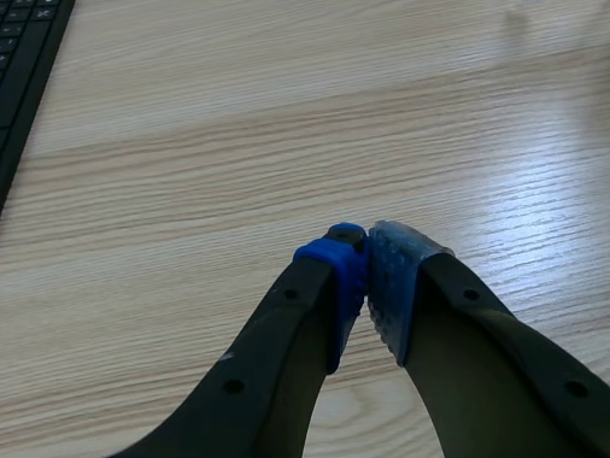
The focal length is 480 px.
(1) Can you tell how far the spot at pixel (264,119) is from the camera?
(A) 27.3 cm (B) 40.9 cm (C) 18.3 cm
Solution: A
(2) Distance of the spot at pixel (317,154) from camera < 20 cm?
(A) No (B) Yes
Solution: A
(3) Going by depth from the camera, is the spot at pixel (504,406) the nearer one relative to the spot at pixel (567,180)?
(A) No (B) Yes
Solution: B
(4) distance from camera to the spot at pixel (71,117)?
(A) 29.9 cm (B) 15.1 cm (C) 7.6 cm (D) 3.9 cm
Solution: A
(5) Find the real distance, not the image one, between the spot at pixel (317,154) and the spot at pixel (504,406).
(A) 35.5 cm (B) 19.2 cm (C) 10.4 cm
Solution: B
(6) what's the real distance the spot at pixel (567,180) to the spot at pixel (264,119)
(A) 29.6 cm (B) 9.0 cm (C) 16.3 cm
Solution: C
